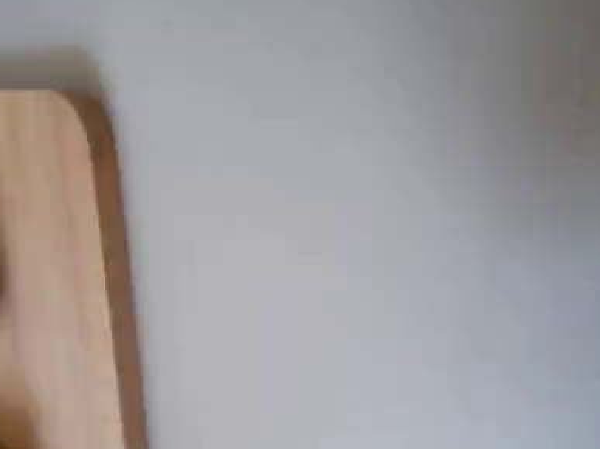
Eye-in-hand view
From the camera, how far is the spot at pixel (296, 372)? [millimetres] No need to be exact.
143 mm
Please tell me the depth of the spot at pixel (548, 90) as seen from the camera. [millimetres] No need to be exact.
103 mm
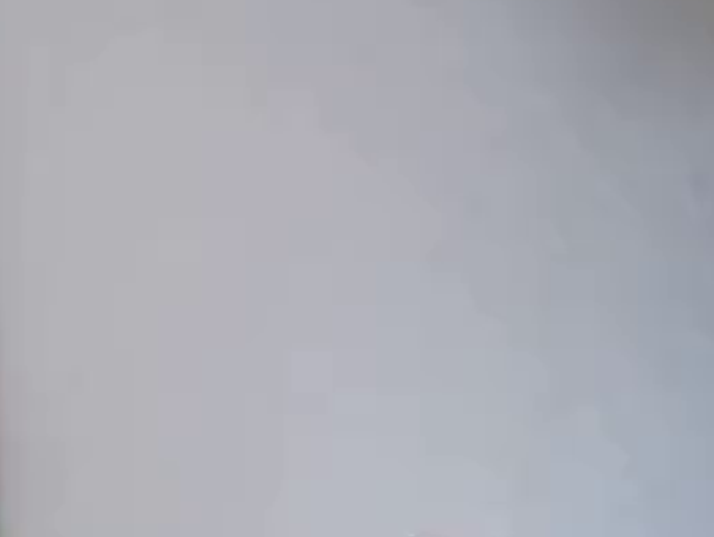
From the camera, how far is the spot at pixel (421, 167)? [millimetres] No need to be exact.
126 mm
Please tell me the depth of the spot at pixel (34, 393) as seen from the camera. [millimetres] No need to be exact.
174 mm
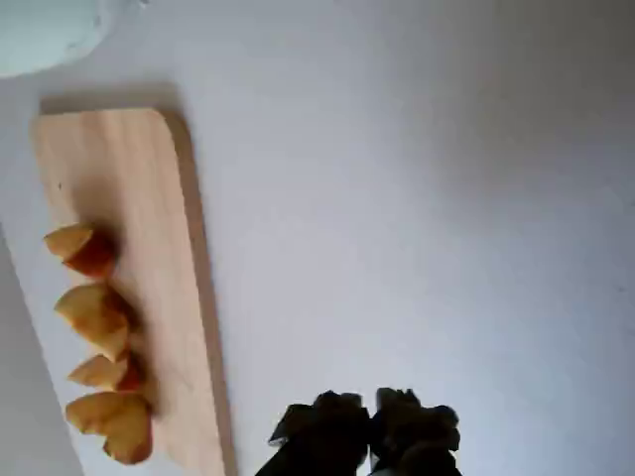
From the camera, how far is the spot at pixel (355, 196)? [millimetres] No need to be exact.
119 mm
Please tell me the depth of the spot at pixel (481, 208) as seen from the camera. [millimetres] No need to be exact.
99 mm
